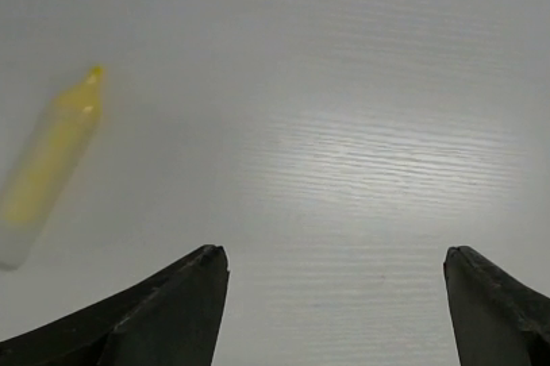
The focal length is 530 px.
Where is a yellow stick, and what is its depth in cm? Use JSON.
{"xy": [43, 164], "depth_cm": 24.9}
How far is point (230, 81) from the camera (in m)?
0.28
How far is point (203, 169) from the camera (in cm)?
27.2
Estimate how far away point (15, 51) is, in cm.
25.8
